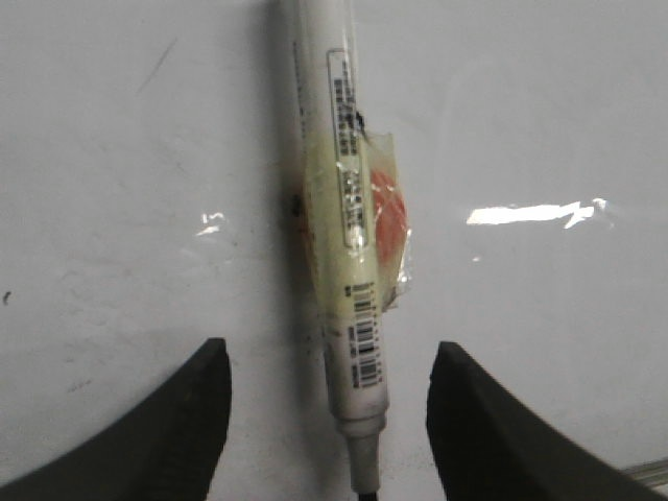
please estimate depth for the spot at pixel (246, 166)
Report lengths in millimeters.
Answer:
130
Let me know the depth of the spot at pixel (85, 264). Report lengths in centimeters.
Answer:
11.9
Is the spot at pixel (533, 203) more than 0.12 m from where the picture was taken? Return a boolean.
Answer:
True
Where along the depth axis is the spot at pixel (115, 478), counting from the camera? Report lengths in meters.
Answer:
0.063
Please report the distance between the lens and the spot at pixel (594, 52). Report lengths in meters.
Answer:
0.164
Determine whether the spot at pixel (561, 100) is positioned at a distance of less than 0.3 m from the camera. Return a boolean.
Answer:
True
